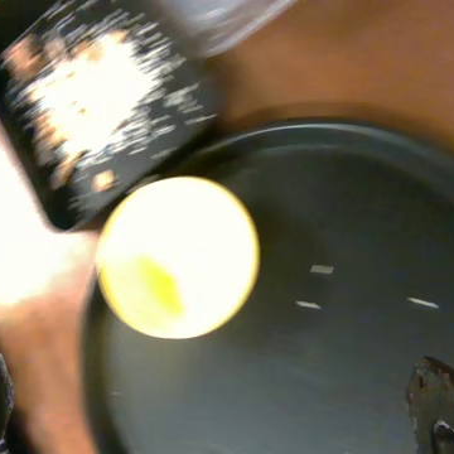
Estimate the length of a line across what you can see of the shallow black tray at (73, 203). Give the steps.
Actual size ≈ 20.9 cm
Edges: (6, 130), (186, 42)
Size in the image = √((186 - 6)² + (130 - 42)²) = 200 px
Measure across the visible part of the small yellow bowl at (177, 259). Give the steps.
Actual size ≈ 12.0 cm
Edges: (177, 178), (177, 338)
Size in the image = 338 - 178 = 160 px
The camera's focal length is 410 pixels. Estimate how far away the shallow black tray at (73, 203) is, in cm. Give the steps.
Distance from the camera = focal length × actual size / size in the image = 410 × 20.9 / 200 = 42.8 cm
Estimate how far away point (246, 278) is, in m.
0.293
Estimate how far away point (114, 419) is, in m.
0.353
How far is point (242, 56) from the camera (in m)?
0.373
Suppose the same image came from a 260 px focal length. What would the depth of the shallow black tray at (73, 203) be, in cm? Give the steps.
Distance from the camera = focal length × actual size / size in the image = 260 × 20.9 / 200 = 27.2 cm
